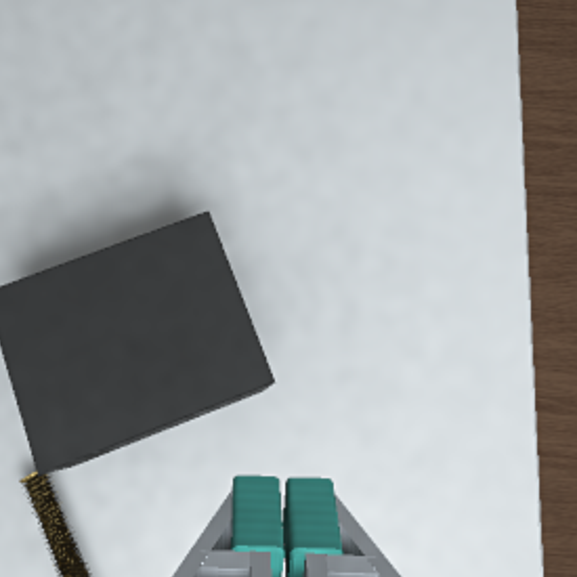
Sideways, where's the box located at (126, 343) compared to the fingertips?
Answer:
5.5 centimeters to the left
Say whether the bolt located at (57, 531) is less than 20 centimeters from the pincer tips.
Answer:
no
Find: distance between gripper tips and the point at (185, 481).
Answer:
30.5 centimeters
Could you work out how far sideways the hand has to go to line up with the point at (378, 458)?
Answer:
6.8 centimeters to the right
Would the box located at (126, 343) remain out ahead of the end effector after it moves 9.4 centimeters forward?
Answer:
yes
